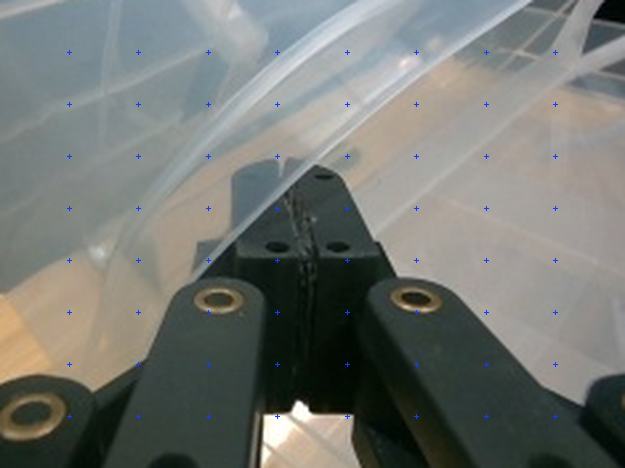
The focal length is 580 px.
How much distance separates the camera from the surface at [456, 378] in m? The distance between the lens and the surface at [456, 378] is 0.065 m.
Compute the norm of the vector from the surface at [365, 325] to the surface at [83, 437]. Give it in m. The actual distance between the surface at [365, 325] and the surface at [83, 437] is close to 0.039 m.
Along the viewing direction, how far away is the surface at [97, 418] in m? In camera coordinates, the surface at [97, 418] has a depth of 0.060 m.
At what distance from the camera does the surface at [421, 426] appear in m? From where the picture was taken, the surface at [421, 426] is about 0.064 m away.
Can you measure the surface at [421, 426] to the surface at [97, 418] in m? In the real scene, the surface at [421, 426] and the surface at [97, 418] are separated by 0.035 m, point to point.
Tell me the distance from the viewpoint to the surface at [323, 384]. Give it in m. Along the camera's viewing axis, the surface at [323, 384] is 0.093 m out.
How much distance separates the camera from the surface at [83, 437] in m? The camera is separated from the surface at [83, 437] by 0.055 m.
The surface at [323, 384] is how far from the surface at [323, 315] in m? From the surface at [323, 315] to the surface at [323, 384] it is 0.012 m.
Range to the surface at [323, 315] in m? The surface at [323, 315] sits 0.090 m from the camera.
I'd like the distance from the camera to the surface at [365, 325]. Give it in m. From where the picture was taken, the surface at [365, 325] is about 0.080 m away.
